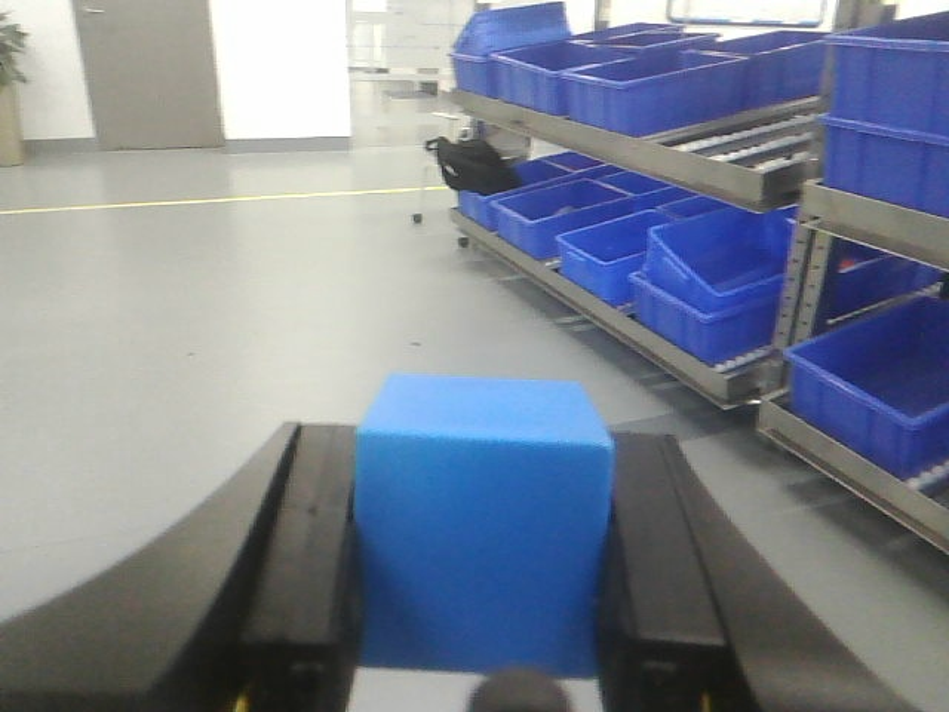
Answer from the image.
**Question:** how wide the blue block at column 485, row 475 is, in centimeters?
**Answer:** Approx. 3.2 centimeters

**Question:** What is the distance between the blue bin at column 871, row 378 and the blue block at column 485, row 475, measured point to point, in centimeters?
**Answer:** Approx. 173.8 centimeters

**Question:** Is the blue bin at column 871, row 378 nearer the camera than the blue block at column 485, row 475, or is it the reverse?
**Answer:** The blue block

